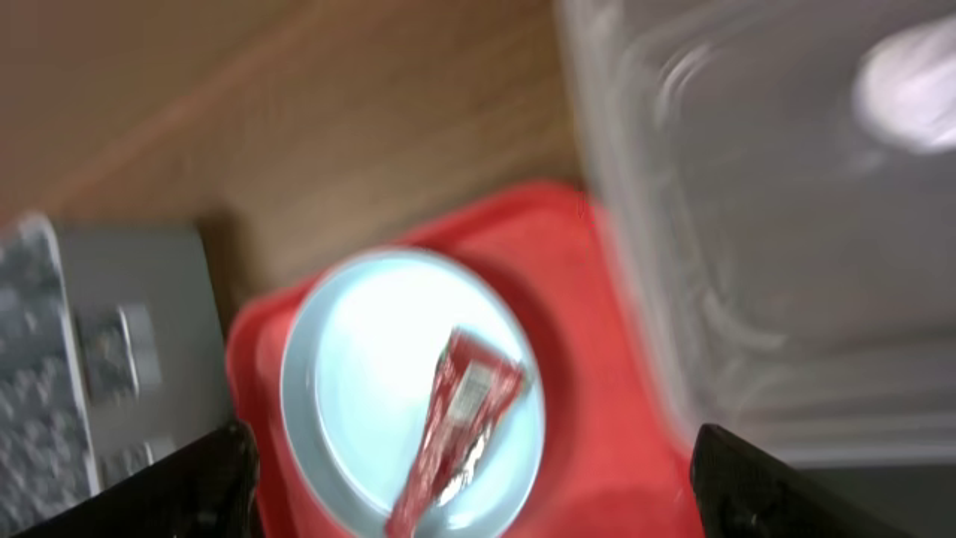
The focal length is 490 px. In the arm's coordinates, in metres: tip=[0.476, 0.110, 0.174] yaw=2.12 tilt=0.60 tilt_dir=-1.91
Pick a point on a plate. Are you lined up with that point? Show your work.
Plate: at (383, 311)
Where the gripper would land, going straight down: (606, 340)
Error right in the image ~ -0.136 m
Error up in the image ~ 0.011 m
Image right, in the arm's axes = (cos(yaw), sin(yaw)) = (cos(2.12), sin(2.12)) = (-0.522, 0.853)
Image up, in the arm's axes = (-sin(yaw), cos(yaw)) = (-0.853, -0.522)
Move = error right * image right + error up * image up = -0.136 * (-0.522, 0.853) + 0.011 * (-0.853, -0.522) = (0.062, -0.122) m
New position = tip + move = (0.476, 0.110) + (0.062, -0.122) = (0.538, -0.012) m
Distance to move = sqrt(0.062**2 + (-0.122)**2) = 0.137 m
Lined up (within 0.02 m)? 0.137 >= 0.02, so no
